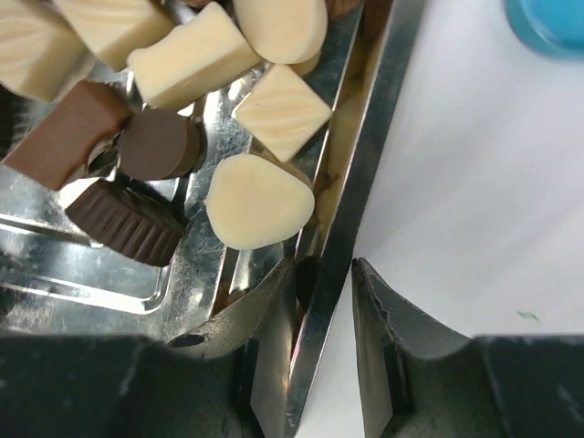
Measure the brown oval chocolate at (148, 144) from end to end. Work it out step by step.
True span ≈ 2.5 cm
Opposite edges: (119, 144), (201, 144)
Span in the image = 201 − 119 = 82 px
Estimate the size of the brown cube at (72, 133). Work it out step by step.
True span ≈ 3.7 cm
Opposite edges: (31, 177), (114, 90)
Span in the image = √((114 − 31)² + (177 − 90)²) = 120 px
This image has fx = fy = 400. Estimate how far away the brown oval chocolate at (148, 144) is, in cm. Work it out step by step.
Distance = focal length × true span / span in the image = 400 × 2.5 / 82 = 12.2 cm
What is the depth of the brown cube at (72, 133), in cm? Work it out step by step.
Distance = focal length × true span / span in the image = 400 × 3.7 / 120 = 12.3 cm
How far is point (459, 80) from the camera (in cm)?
14.2
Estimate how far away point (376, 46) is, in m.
0.129
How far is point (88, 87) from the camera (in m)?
0.119
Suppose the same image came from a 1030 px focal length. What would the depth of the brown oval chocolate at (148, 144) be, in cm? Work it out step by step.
Distance = focal length × true span / span in the image = 1030 × 2.5 / 82 = 31.4 cm
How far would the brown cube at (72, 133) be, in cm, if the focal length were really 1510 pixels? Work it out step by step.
Distance = focal length × true span / span in the image = 1510 × 3.7 / 120 = 46.6 cm
